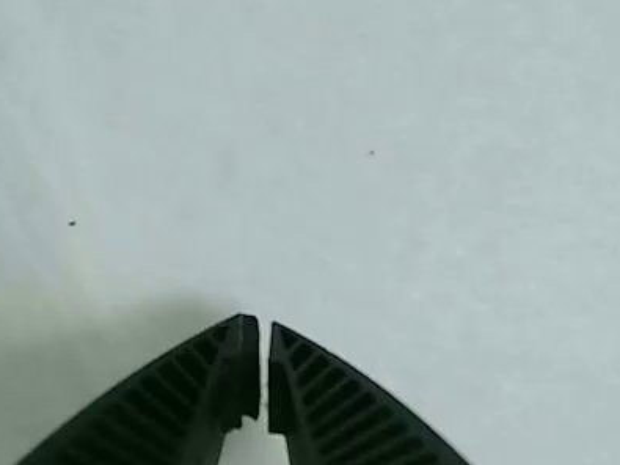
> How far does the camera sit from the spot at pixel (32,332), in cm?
13.0 centimeters
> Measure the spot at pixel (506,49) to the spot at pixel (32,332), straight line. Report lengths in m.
0.109 meters
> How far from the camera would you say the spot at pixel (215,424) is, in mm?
111 millimeters
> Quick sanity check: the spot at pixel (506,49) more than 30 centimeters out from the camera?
no
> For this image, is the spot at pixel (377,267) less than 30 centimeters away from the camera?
yes
